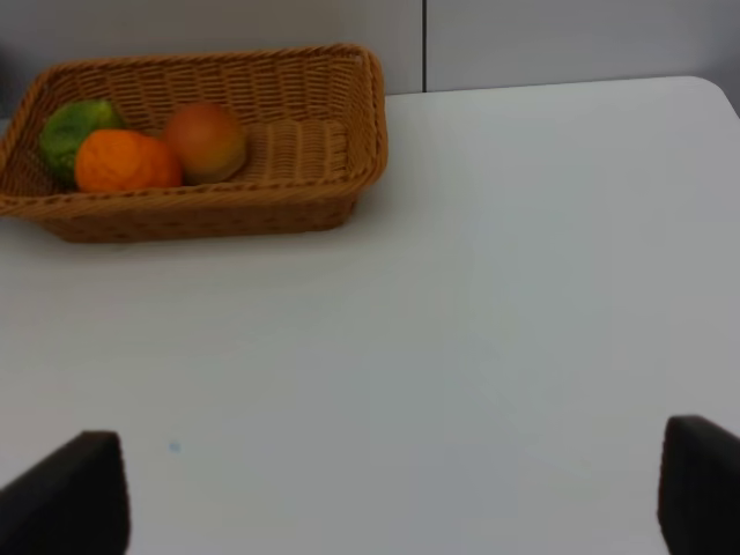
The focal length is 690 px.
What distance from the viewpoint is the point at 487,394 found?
43.3 centimetres

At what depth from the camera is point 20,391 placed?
0.46m

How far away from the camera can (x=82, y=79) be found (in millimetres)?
609

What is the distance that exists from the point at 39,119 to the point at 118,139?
110 mm

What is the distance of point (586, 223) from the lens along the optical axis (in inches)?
20.90

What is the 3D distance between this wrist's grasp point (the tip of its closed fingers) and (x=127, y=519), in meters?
0.05

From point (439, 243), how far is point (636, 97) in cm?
25.8

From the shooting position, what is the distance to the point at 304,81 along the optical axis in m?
0.62

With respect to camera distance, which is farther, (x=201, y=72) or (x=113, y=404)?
(x=201, y=72)

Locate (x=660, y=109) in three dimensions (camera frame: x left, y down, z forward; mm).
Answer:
(-259, -153, 623)

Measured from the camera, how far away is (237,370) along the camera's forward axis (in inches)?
18.11

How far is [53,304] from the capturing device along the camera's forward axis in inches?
20.16

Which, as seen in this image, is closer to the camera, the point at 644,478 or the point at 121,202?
the point at 644,478

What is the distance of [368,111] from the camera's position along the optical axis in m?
0.55

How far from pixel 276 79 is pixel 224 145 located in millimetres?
99

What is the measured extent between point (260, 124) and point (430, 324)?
0.28m

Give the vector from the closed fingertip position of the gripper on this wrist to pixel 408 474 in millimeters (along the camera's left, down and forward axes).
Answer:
(-19, 80, 281)

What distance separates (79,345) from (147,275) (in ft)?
0.24

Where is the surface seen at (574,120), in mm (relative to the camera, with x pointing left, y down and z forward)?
(-183, -143, 621)

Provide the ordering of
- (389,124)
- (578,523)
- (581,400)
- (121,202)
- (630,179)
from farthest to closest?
(389,124)
(630,179)
(121,202)
(581,400)
(578,523)

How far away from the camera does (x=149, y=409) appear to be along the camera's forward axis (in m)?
0.44

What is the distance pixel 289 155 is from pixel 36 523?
53.2 cm

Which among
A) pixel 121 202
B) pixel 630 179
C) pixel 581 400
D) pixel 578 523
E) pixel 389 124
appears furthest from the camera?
pixel 389 124

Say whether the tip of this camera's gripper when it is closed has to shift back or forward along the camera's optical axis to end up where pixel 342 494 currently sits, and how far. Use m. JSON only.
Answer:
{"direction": "forward", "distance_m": 0.276}

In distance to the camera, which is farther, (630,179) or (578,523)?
(630,179)

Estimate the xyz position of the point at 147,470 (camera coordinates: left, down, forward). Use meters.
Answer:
(0.130, 0.111, 0.415)

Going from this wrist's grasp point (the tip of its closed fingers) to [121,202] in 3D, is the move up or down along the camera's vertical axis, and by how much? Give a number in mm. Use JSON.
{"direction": "up", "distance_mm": 85}
